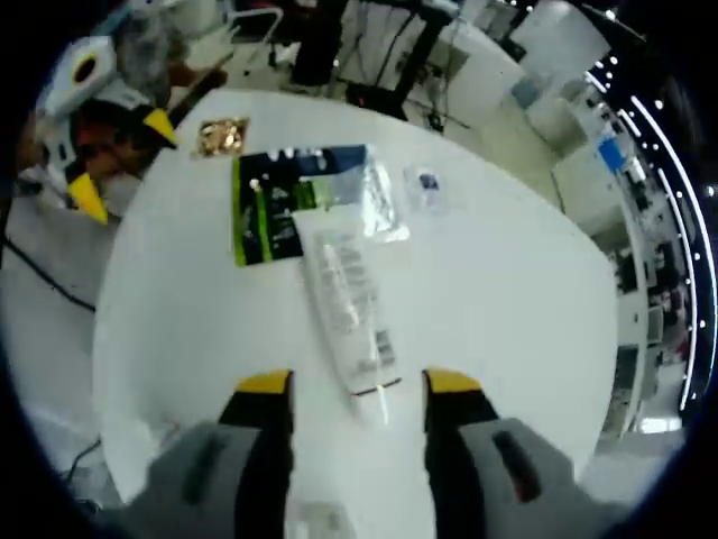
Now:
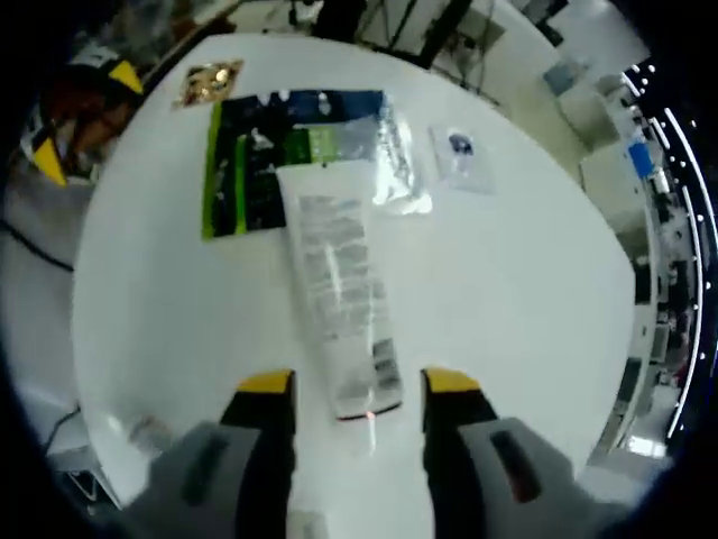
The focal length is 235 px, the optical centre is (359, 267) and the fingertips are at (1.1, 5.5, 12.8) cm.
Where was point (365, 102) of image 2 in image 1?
[352, 156]
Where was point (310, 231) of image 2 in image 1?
[322, 259]
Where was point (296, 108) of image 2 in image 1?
[300, 164]
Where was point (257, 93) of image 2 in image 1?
[267, 151]
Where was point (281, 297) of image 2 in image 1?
[301, 310]
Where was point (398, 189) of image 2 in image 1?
[382, 223]
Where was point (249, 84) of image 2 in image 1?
[259, 142]
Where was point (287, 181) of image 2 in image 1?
[301, 222]
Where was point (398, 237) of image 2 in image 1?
[386, 259]
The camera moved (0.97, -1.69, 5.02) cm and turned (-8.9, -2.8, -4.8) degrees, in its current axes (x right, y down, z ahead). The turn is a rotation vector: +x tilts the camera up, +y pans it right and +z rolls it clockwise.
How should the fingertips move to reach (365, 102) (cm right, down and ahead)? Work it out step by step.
In image 1: (352, 156)
Lens distortion: noticeable, but triangulation still works here
With the camera's turn undone = (352, 156) rotated by (8.9, 2.8, 4.8) degrees = (375, 108)
Disparity in x = 375 - 365 = 10 px
Pixels from centre = 375 - 359 = 16 px
Depth = (focal length * move right - pixels from centre * move ahead) / disparity = (235 * 0.97 - 16 * 5.02) / 10 = (227.95 - 80.32) / 10 = 147.63 / 10 = 14.8 cm
Right of the camera: about 0.4 cm
Down from the camera: about -12.7 cm
Offset = (right, down, depth) - fingertips = (0.4, -12.7, 14.8) - (1.1, 5.5, 12.8) = (-0.7, -18.2, 2.0) cm
Between the fingers? no
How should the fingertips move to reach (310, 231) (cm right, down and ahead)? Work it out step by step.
In image 1: (322, 259)
Lens distortion: too large to triangulate
Depth by eye: about 13.4 cm
Right of the camera = (x - centre x) * depth / focal length = (310 - 359) * 13.4 / 235 = -2.8 cm
Down from the camera = (y - centre y) * depth / focal length = (231 - 267) * 13.4 / 235 = -2.1 cm
Offset = (right, down, depth) - fingertips = (-2.8, -2.1, 13.4) - (1.1, 5.5, 12.8) = (-3.9, -7.6, 0.6) cm
Between the fingers? no
